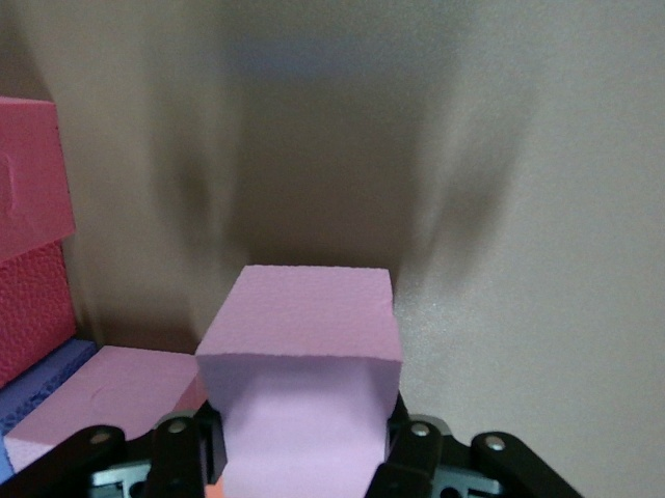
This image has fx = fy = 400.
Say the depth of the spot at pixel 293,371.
0.113 m
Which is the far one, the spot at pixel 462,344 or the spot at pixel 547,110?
the spot at pixel 462,344
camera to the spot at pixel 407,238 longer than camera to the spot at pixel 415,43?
yes
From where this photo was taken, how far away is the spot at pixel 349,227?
0.170 m
